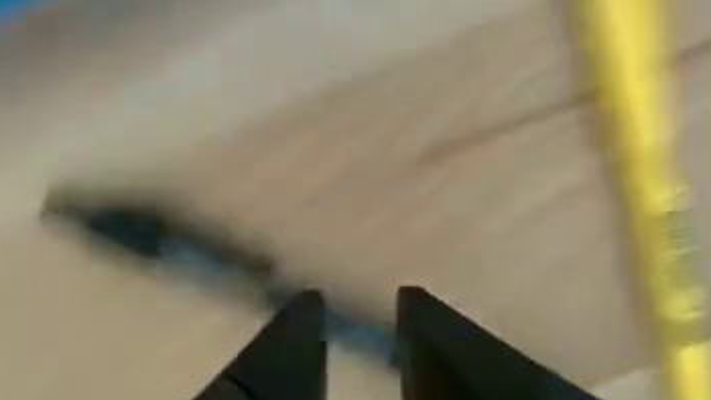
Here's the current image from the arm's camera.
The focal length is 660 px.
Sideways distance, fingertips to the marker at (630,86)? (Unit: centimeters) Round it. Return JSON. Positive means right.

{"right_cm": 6}

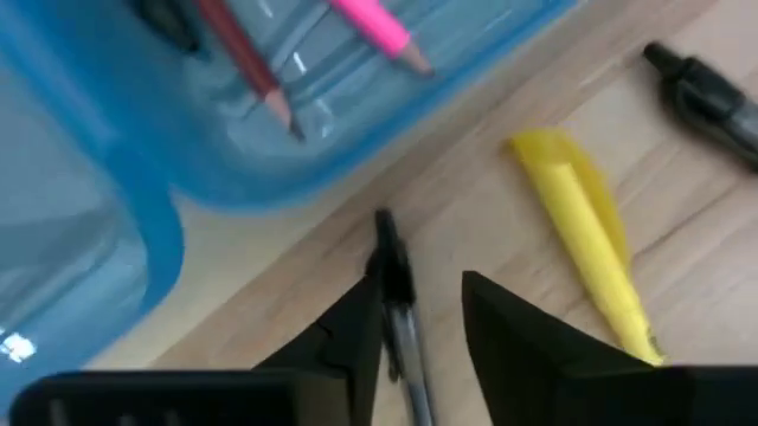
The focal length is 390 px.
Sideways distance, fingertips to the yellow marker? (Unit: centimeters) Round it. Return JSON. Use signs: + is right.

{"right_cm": 5}

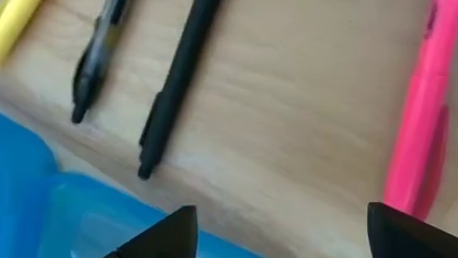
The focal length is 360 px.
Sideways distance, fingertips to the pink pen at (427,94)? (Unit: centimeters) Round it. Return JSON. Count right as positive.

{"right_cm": 5}

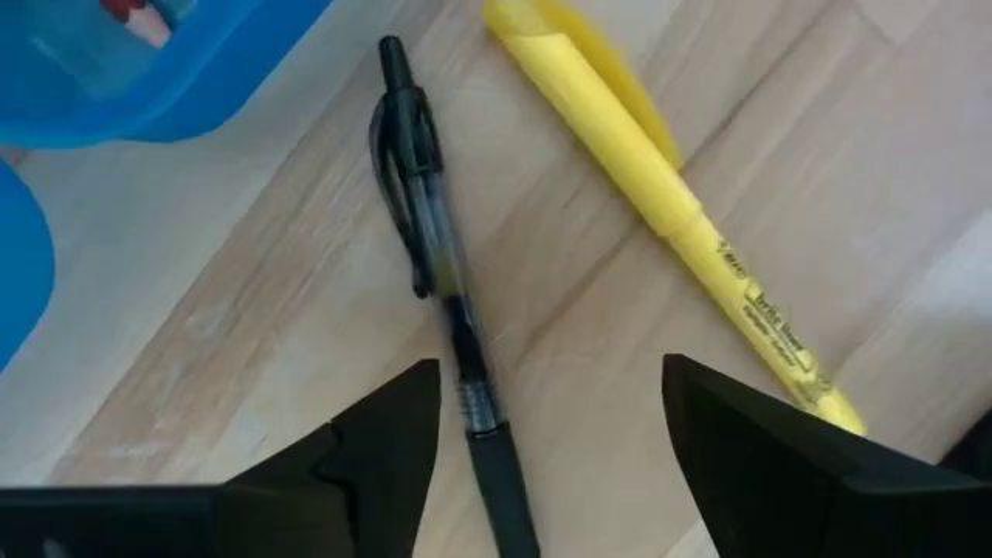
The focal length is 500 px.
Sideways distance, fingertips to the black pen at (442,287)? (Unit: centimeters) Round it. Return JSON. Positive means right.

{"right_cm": -2}

